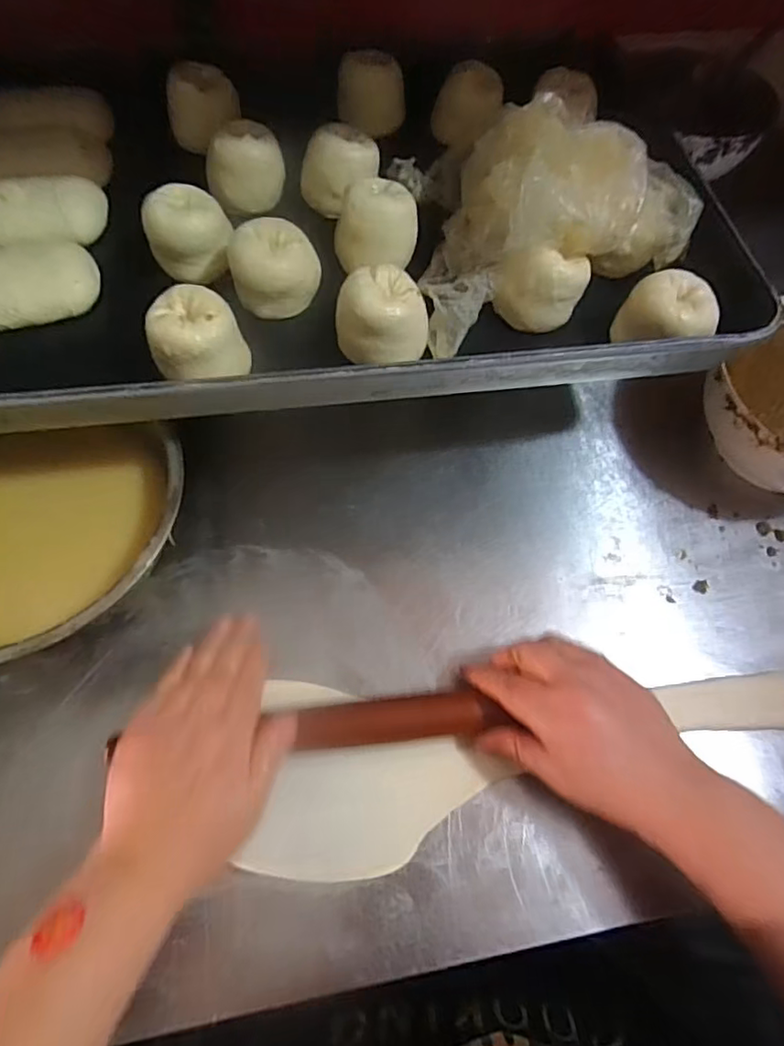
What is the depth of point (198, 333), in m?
0.34
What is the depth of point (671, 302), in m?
0.37
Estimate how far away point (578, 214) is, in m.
0.36
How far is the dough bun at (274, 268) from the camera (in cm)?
40.4
